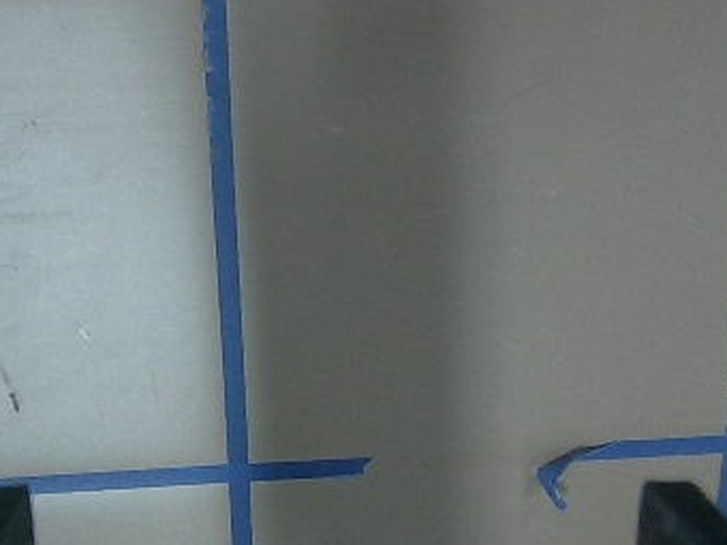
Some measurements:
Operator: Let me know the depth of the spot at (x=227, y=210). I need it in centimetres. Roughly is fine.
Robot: Measured from the camera, the spot at (x=227, y=210) is 43 cm away.
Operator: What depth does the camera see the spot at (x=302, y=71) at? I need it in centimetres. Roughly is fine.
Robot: In this image, the depth of the spot at (x=302, y=71) is roughly 41 cm.
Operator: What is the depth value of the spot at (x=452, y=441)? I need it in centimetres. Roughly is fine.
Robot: The spot at (x=452, y=441) is at a depth of 48 cm.
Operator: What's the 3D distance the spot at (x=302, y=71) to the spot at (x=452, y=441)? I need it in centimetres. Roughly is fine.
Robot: The real-world distance between the spot at (x=302, y=71) and the spot at (x=452, y=441) is approximately 19 cm.
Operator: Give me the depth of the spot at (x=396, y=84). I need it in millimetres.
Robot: The spot at (x=396, y=84) sits 418 mm from the camera.
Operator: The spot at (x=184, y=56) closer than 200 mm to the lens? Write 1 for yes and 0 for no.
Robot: 0
